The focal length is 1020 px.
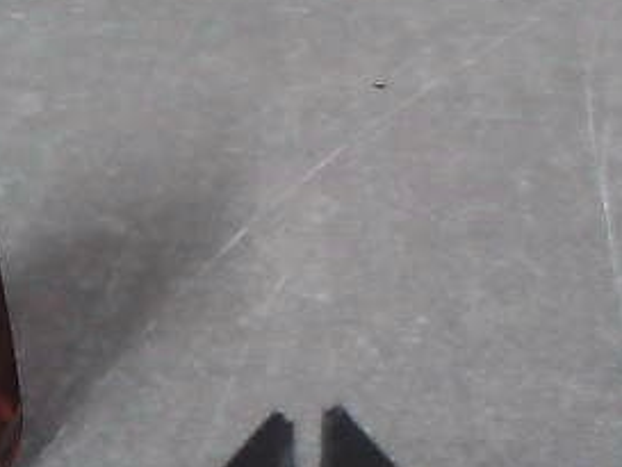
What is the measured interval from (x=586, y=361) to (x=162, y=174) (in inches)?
6.54

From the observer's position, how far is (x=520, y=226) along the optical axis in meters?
0.371

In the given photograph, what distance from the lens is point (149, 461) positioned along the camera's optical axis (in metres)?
0.271

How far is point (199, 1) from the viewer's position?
51.3 centimetres

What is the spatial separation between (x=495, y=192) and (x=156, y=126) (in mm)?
137

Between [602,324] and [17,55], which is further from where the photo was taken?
[17,55]

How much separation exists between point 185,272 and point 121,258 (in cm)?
2.2

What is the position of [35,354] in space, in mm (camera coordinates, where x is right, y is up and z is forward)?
(-80, -35, 300)

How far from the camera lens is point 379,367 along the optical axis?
1.006 feet

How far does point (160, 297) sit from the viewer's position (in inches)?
12.81

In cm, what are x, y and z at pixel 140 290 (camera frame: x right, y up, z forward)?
(-5.4, -1.8, 32.7)

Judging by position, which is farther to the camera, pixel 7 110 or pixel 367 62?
pixel 367 62

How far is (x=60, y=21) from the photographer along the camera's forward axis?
48.1cm

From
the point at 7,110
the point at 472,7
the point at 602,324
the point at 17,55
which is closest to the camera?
the point at 602,324

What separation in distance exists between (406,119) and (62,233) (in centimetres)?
15.7

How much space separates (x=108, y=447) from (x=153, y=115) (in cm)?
17.8

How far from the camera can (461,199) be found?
1.261ft

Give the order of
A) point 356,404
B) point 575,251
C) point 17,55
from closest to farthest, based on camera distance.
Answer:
point 356,404, point 575,251, point 17,55

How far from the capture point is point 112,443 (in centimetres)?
27.5

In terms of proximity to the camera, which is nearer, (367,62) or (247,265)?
(247,265)

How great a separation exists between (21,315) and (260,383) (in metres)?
0.078

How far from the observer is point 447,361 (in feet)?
1.022

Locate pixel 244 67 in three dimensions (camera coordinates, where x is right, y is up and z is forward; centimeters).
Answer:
(-3.0, 7.5, 45.8)
